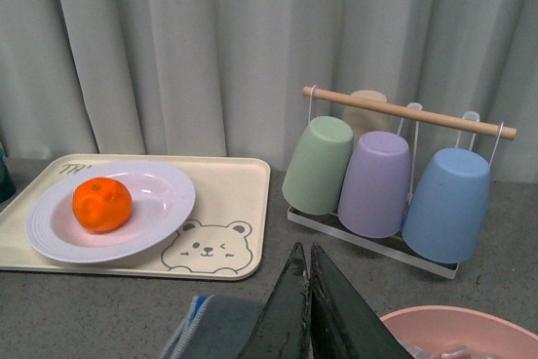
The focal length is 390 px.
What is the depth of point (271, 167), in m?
0.687
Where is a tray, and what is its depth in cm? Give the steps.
Location: (228, 217)
Edges: (5, 208), (265, 220)
Size in pixels = √((265 − 5)² + (220 − 208)²) = 260 px
Real size ≈ 38.7 cm
Depth = focal length × real size / size in pixels = 390 × 38.7 / 260 = 58.1 cm
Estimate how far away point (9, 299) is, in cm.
44.3
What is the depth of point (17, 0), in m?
0.547
